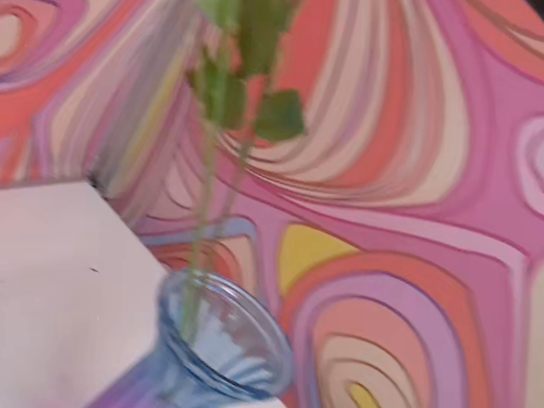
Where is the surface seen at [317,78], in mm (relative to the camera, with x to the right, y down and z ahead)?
(43, -136, 749)

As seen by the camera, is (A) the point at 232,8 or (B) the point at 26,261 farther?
(B) the point at 26,261

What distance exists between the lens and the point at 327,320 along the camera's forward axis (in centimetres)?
75.9

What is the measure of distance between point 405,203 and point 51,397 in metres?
0.442

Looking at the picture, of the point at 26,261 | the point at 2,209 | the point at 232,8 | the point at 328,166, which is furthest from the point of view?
the point at 328,166

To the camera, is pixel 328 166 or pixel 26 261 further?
pixel 328 166

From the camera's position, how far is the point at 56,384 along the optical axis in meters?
0.504

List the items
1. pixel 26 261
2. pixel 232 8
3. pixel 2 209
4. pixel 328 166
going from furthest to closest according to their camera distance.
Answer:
1. pixel 328 166
2. pixel 2 209
3. pixel 26 261
4. pixel 232 8

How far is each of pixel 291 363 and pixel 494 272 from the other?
1.191 feet

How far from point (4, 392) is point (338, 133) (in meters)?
0.481

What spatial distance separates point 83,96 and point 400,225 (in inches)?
17.27

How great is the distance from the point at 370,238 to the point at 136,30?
40.3 centimetres

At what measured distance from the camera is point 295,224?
0.770m

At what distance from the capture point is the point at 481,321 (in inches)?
26.88

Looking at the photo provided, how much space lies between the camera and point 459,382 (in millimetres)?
694

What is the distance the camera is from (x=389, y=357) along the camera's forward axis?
726mm

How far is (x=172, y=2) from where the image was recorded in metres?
0.808

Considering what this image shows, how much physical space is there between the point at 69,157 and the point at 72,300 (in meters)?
0.284

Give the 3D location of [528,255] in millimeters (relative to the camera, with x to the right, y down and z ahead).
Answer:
(237, 55, 663)

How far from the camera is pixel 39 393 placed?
1.586 ft

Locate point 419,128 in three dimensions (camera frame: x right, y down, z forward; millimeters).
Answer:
(143, -70, 702)

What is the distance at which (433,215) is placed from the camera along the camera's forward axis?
0.698m
